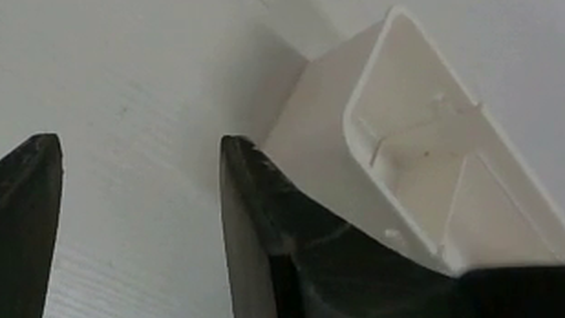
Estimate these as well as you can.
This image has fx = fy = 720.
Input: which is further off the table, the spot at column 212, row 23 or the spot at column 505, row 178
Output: The spot at column 505, row 178.
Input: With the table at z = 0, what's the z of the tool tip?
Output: About 0.112 m.
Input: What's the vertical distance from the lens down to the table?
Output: About 0.229 m.
